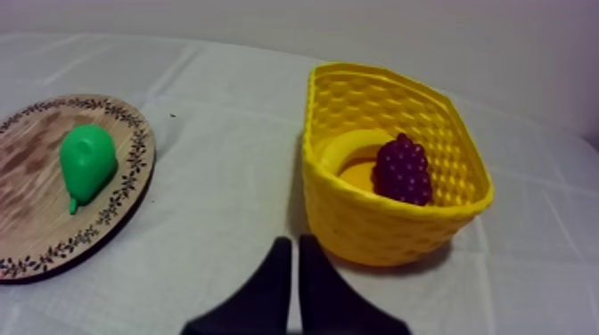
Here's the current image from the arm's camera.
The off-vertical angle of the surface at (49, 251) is 82°.
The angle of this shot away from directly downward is 47°.
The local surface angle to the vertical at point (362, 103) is 11°.
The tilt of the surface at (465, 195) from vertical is 13°.
